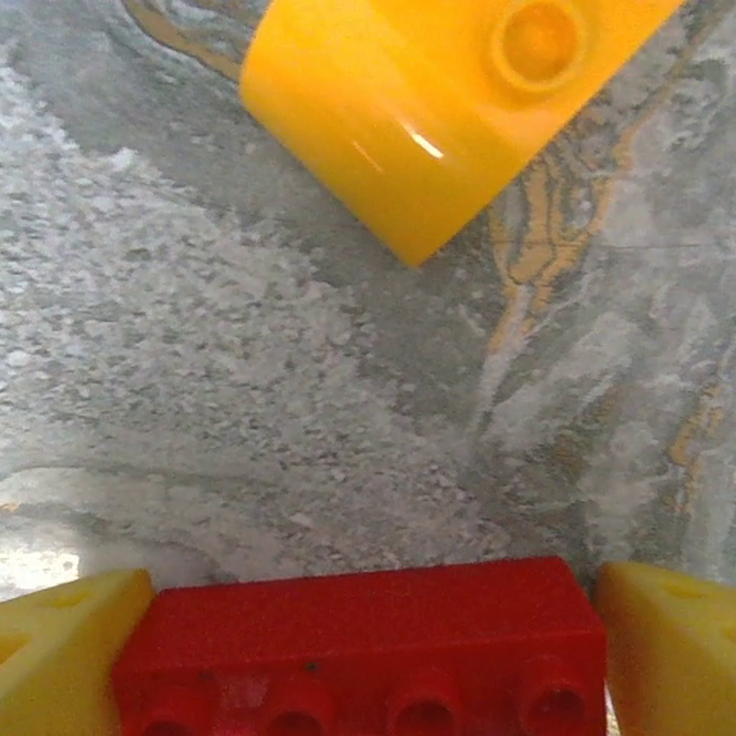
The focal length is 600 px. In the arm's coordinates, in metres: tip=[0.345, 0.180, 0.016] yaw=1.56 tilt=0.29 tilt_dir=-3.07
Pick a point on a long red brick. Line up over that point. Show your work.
Long red brick: at (359, 635)
Spot straight below the gripper: (375, 595)
Offset right in the picture ≈ -0.002 m
Offset up in the picture ≈ 0.002 m
Picture right, in the arm's axes = (cos(yaw), sin(yaw)) = (cos(1.56), sin(1.56)) = (0.011, 1.000)
Picture up, in the arm's axes = (-sin(yaw), cos(yaw)) = (-1.000, 0.011)
Move = offset right * picture right + offset up * picture up = -0.002 * (0.011, 1.000) + 0.002 * (-1.000, 0.011) = (-0.002, -0.002) m
Goal = tip + move = (0.345, 0.180) + (-0.002, -0.002) = (0.343, 0.178) m
Distance to move = sqrt((-0.002)^2 + (-0.002)^2) = 0.003 m
Lined up before the move (within 0.02 m)? 0.003 < 0.02, so yes
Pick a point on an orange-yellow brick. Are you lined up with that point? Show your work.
Orange-yellow brick: at (443, 92)
Spot straight below the gripper: (375, 595)
Offset right in the picture ≈ 0.008 m
Offset up in the picture ≈ 0.068 m
Picture right, in the arm's axes = (cos(yaw), sin(yaw)) = (cos(1.56), sin(1.56)) = (0.011, 1.000)
Picture up, in the arm's axes = (-sin(yaw), cos(yaw)) = (-1.000, 0.011)
Move = offset right * picture right + offset up * picture up = 0.008 * (0.011, 1.000) + 0.068 * (-1.000, 0.011) = (-0.068, 0.009) m
Goal = tip + move = (0.345, 0.180) + (-0.068, 0.009) = (0.277, 0.189) m
Distance to move = sqrt((-0.068)^2 + 0.009^2) = 0.069 m
Lined up (within 0.02 m)? 0.069 >= 0.02, so no
